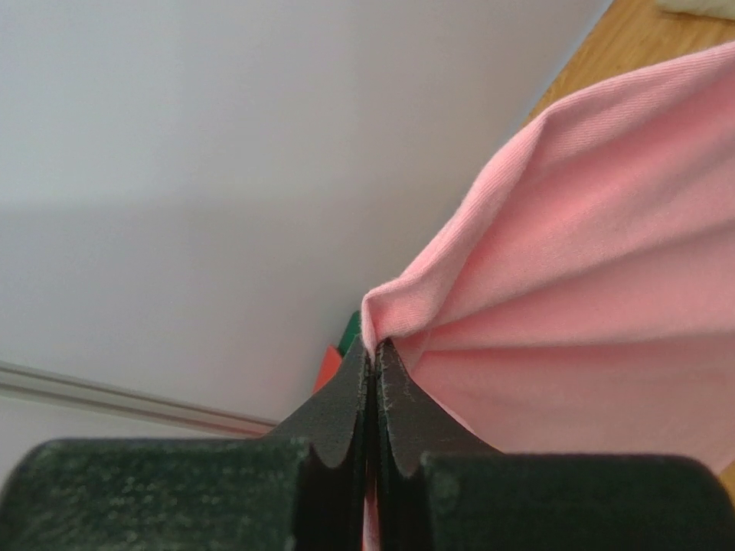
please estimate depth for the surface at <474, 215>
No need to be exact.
Around 5 inches
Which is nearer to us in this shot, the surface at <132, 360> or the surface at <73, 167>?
The surface at <73, 167>
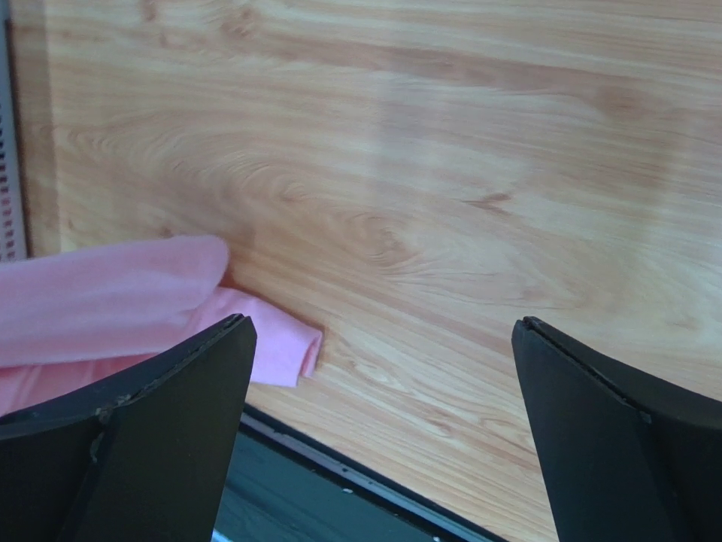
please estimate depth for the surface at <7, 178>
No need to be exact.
Around 18 inches
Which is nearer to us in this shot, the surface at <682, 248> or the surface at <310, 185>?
The surface at <682, 248>
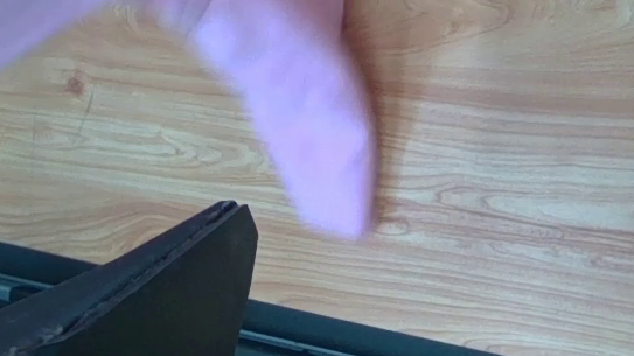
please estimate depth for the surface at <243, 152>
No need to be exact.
Around 18 inches
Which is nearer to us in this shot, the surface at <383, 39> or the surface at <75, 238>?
The surface at <383, 39>
